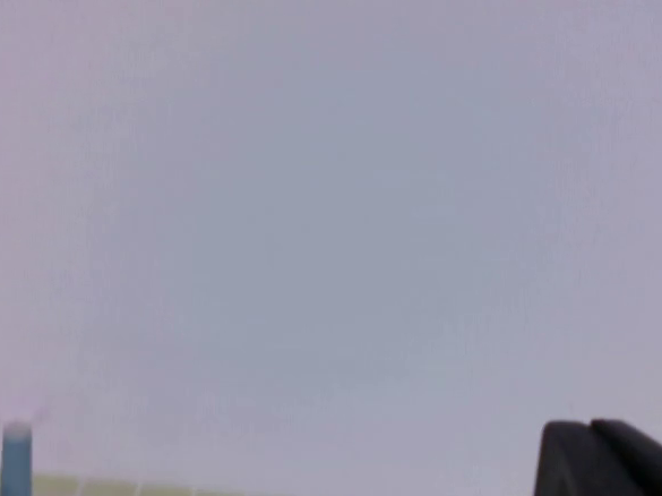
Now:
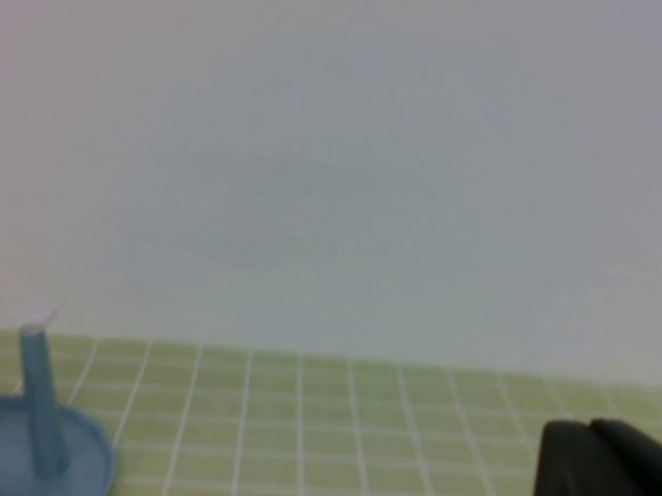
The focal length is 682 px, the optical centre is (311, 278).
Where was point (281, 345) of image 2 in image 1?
[283, 491]
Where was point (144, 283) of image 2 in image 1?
[139, 418]
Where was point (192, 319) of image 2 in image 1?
[188, 460]
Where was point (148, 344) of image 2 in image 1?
[138, 488]
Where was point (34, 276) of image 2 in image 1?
[23, 411]
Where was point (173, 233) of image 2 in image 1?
[174, 363]
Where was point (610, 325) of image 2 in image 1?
hidden
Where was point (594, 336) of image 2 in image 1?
hidden
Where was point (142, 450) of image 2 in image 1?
out of view
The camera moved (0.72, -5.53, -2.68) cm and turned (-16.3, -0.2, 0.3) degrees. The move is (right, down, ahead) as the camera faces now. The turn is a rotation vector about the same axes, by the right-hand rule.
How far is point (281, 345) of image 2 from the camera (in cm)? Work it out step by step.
Match in image 1: (283, 491)
Lens distortion: small
Without the rotation = (283, 491) rotated by (16.3, 0.2, -0.3) degrees = (287, 291)
Parallax in y = 291 - 345 = -54 px
Pixels from centre = 291 - 278 = 13 px
Depth = (focal length × move down - pixels from centre × move ahead) / parallax = (682 × (-5.53) - 13 × (-2.68)) / (-54) = (-3771.46 - (-34.84)) / (-54) = -3736.62 / (-54) = 69.2 cm
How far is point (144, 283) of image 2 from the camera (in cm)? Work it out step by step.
Match in image 1: (139, 418)
Lens distortion: small
Without the rotation = (139, 418) rotated by (16.3, 0.2, -0.3) degrees = (145, 223)
Parallax in y = 223 - 283 = -60 px
Pixels from centre = 223 - 278 = -55 px
Depth = (focal length × move down - pixels from centre × move ahead) / parallax = (682 × (-5.53) - (-55) × (-2.68)) / (-60) = (-3771.46 - 147.4) / (-60) = -3918.86 / (-60) = 65.3 cm
